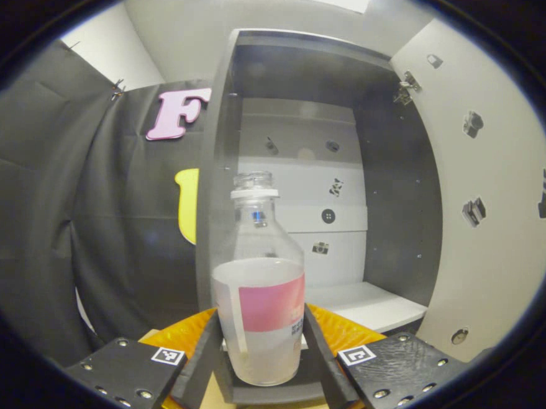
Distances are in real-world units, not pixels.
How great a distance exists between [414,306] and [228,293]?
398 millimetres

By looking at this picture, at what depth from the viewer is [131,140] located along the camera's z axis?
708 millimetres

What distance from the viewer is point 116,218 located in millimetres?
622

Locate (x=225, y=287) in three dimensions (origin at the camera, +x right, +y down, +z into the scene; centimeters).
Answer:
(-2.4, 4.9, 9.4)

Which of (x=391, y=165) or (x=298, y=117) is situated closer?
(x=391, y=165)

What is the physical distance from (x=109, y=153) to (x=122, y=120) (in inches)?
9.02

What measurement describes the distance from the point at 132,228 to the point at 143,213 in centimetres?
8.1

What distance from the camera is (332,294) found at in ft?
1.41

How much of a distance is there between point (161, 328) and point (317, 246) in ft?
2.46

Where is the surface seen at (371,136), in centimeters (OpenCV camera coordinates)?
(29.2, -22.5, 50.2)

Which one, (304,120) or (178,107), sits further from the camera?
(178,107)

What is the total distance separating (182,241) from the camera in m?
0.66

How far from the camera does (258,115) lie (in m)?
0.57

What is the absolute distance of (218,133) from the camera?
217 mm

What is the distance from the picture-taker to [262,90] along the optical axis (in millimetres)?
525

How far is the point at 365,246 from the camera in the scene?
52.9 cm

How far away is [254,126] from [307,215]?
34.1 cm

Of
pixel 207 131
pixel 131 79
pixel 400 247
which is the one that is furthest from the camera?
pixel 131 79

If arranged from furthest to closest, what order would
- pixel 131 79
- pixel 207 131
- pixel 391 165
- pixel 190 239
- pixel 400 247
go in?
pixel 131 79
pixel 190 239
pixel 391 165
pixel 400 247
pixel 207 131

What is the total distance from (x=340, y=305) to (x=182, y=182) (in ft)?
2.25

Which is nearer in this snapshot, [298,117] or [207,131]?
[207,131]

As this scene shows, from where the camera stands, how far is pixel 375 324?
24.6 centimetres

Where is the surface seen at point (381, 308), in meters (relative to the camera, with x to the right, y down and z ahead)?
(0.223, 0.235, 0.307)
